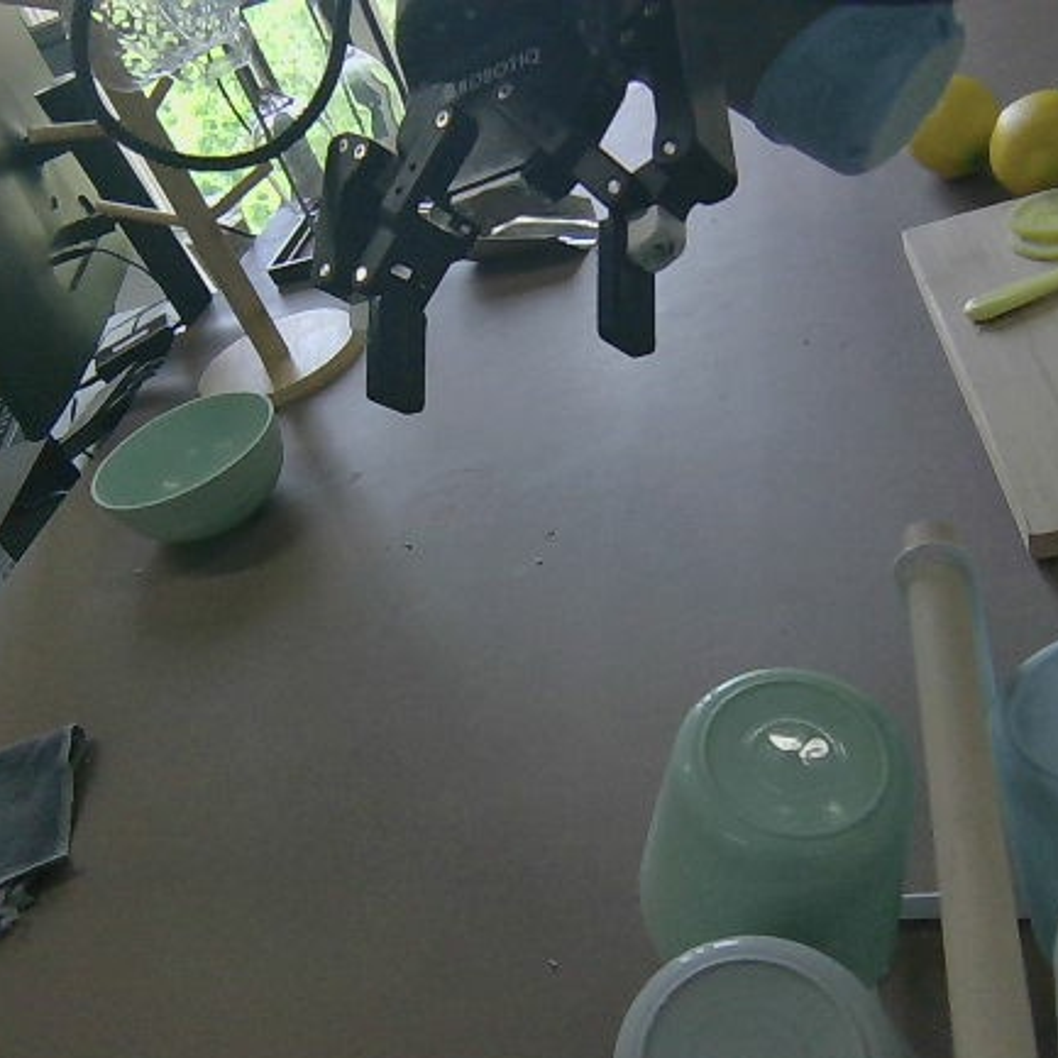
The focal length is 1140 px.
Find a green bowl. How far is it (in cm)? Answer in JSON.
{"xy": [147, 482], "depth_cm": 79.8}
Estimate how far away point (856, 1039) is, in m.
0.216
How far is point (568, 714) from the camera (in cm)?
53.9
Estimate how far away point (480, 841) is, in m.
0.499
